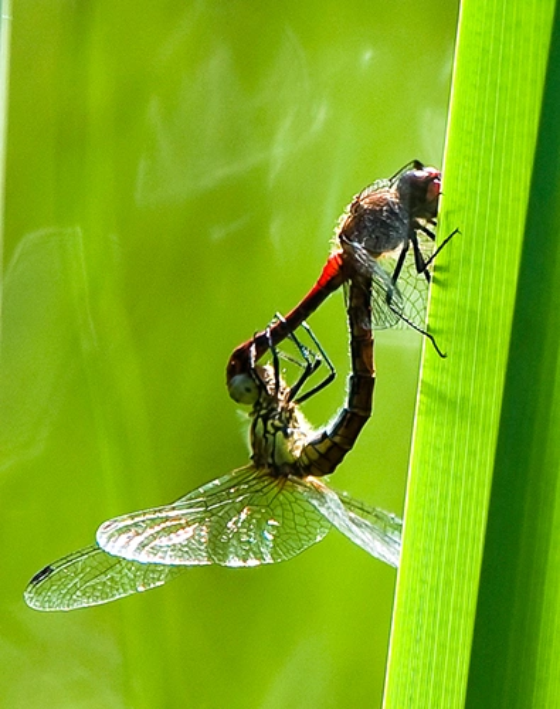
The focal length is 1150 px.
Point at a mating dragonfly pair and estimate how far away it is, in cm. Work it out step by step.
Pixel: (280, 426)
Edge pixels: (71, 609), (437, 170)
Size in pixels = √((437 - 71)² + (609 - 170)²) = 572 px
Actual size ≈ 6.0 cm
Depth = focal length · actual size / size in pixels = 1150 · 6.0 / 572 = 12.1 cm
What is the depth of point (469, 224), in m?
0.083
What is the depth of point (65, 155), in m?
0.155
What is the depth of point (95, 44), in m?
0.156
